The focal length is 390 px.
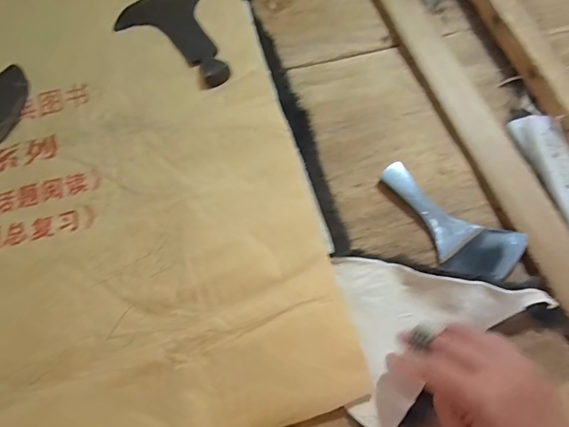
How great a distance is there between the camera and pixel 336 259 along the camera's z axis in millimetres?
340

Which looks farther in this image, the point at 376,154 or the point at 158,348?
the point at 376,154

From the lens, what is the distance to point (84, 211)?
1.195 ft

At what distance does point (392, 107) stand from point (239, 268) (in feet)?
0.774

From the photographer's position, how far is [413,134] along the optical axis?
0.395 metres

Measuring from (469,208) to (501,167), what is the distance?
5.0 centimetres

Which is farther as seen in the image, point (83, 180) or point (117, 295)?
point (83, 180)

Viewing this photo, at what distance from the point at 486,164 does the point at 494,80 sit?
0.117m

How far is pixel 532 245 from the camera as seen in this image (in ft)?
1.097

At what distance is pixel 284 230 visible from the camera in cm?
34.8

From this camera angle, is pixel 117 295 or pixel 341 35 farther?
pixel 341 35

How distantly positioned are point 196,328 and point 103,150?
202mm

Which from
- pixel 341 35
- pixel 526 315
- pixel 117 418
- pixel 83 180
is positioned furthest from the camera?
pixel 341 35

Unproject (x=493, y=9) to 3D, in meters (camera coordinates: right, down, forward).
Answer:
(0.229, -0.223, 0.406)

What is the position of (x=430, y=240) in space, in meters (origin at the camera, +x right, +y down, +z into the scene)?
(0.136, 0.025, 0.351)

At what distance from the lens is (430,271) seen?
31.4 cm

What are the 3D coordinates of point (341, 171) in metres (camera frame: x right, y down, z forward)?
(0.058, -0.042, 0.383)

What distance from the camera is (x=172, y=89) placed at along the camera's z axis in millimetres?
428

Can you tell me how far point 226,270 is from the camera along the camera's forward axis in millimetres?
334

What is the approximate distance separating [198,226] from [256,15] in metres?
0.277

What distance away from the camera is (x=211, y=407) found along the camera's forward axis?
0.295 meters

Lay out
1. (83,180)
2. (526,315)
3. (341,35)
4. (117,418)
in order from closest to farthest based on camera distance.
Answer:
(117,418)
(526,315)
(83,180)
(341,35)

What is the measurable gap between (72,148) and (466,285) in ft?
1.266
